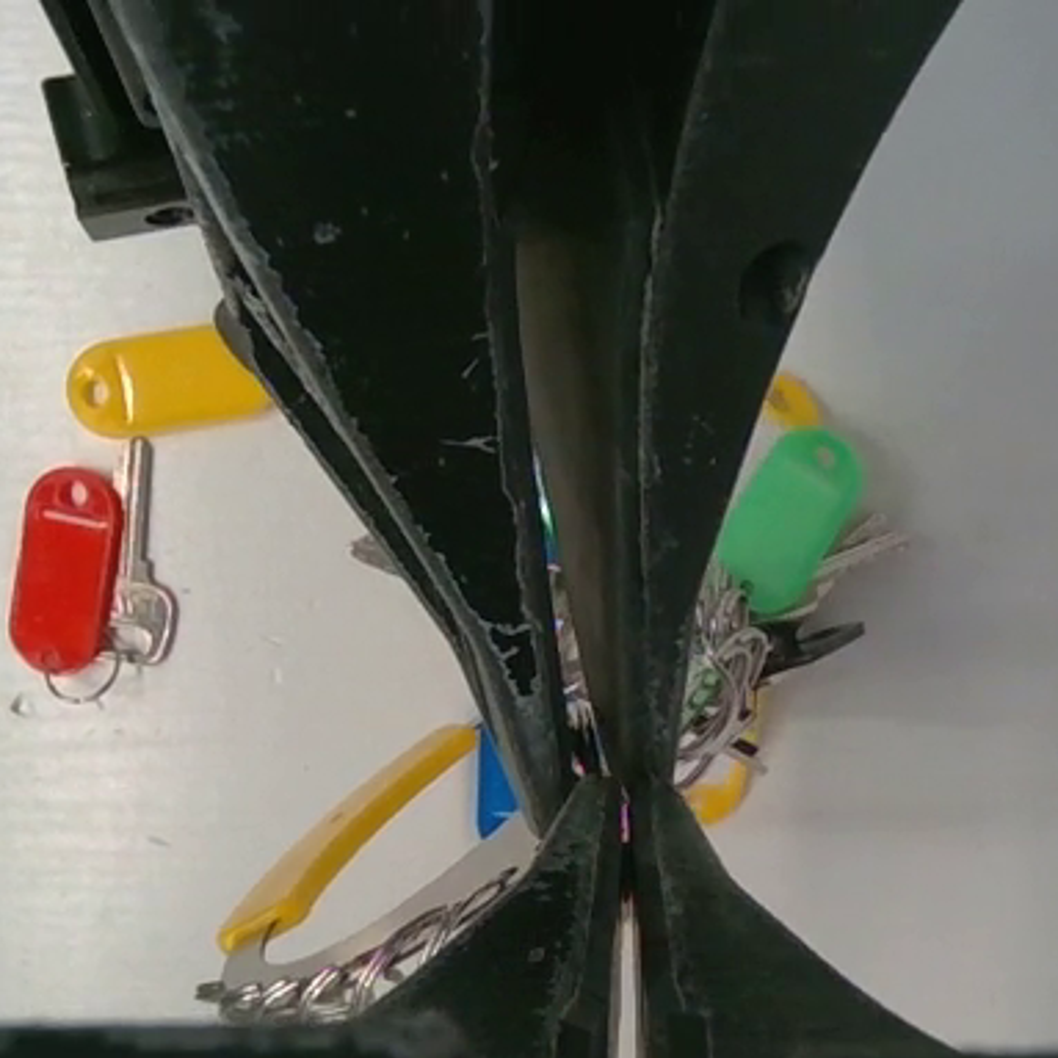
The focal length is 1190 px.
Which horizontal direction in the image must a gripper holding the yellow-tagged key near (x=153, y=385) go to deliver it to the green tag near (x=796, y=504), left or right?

right

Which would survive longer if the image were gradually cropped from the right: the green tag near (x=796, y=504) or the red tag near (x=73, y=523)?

the red tag

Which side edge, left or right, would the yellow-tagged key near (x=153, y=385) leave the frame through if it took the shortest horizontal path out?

left

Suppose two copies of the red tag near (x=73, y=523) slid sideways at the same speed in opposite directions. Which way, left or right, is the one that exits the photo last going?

right

